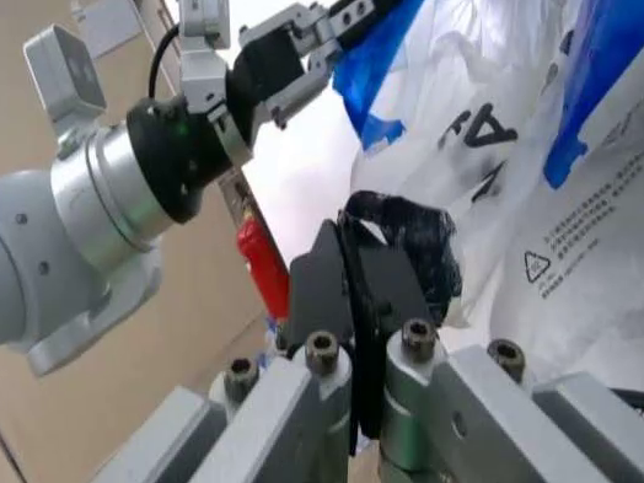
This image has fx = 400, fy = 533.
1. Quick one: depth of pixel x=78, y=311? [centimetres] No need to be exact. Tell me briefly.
The z-distance from the camera to pixel x=78, y=311 is 25 centimetres.
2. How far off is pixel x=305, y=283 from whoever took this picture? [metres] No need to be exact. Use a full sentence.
In this image, the depth of pixel x=305, y=283 is roughly 0.11 metres.
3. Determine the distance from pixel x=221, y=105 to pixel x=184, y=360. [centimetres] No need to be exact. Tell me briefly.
The distance from pixel x=221, y=105 to pixel x=184, y=360 is 206 centimetres.
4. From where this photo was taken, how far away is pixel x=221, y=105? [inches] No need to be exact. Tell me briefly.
The camera is separated from pixel x=221, y=105 by 9 inches.
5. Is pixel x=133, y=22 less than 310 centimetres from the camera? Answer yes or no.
Yes.
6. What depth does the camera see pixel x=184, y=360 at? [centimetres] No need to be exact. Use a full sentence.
From the viewpoint of this photo, pixel x=184, y=360 is 210 centimetres away.
